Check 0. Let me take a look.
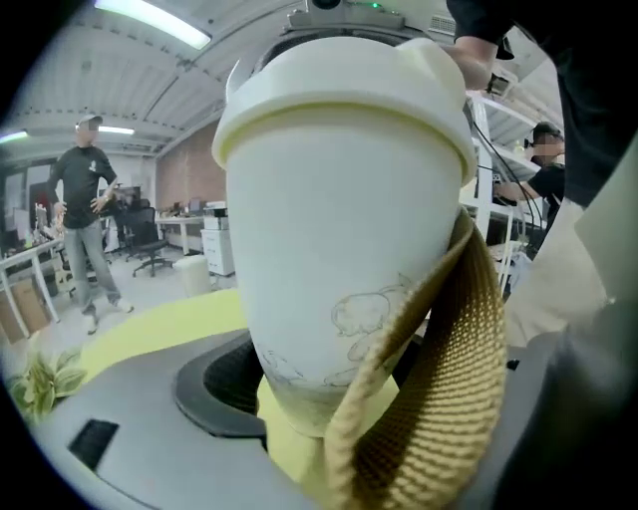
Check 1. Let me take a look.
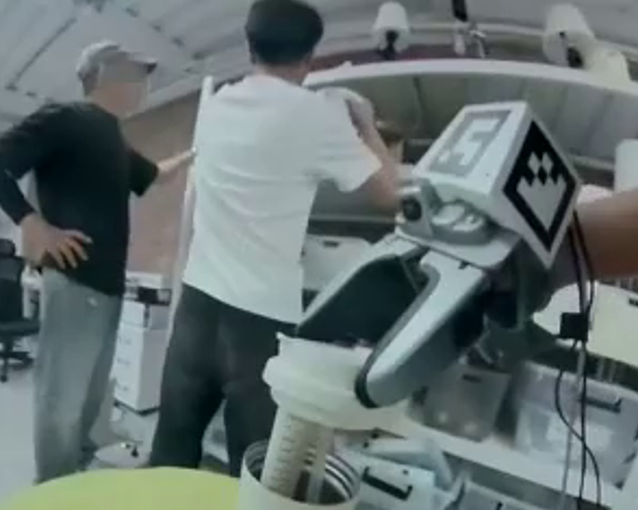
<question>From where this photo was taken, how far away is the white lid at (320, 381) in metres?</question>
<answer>about 0.16 m</answer>
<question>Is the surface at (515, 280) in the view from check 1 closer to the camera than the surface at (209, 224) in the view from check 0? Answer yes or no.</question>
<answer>yes</answer>
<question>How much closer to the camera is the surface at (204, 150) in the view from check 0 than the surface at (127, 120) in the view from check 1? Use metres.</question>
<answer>1.08 m</answer>
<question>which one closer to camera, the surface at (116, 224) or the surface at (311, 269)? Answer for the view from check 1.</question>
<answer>the surface at (116, 224)</answer>
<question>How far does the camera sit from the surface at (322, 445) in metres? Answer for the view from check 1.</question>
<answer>about 0.16 m</answer>
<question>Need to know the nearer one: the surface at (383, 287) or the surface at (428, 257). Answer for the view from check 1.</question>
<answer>the surface at (428, 257)</answer>
